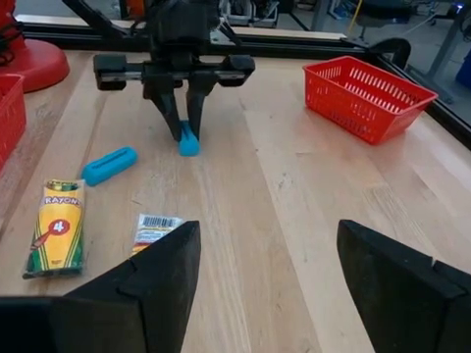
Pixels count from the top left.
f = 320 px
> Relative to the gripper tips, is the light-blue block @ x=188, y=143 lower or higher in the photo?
higher
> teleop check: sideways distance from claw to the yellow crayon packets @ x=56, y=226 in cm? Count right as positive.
-15.2
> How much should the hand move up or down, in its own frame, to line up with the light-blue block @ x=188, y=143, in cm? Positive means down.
3.3
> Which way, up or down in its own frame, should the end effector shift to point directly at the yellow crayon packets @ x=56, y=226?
down
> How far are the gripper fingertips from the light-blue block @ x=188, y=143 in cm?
26.5
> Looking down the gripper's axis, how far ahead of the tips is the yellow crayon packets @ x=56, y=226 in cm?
12.0
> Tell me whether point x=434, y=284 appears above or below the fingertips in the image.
below
